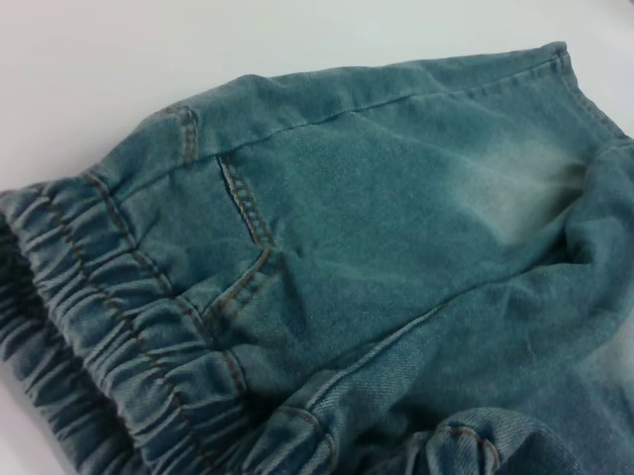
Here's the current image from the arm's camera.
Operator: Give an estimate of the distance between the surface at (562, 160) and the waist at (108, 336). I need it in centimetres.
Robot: about 36.3 cm
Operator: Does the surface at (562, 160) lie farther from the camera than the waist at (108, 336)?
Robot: yes
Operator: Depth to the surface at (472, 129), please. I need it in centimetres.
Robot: about 41.9 cm
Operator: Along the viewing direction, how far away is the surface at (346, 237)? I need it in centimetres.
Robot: about 30.9 cm
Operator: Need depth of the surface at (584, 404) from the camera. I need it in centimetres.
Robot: about 29.7 cm
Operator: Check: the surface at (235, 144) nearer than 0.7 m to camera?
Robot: yes
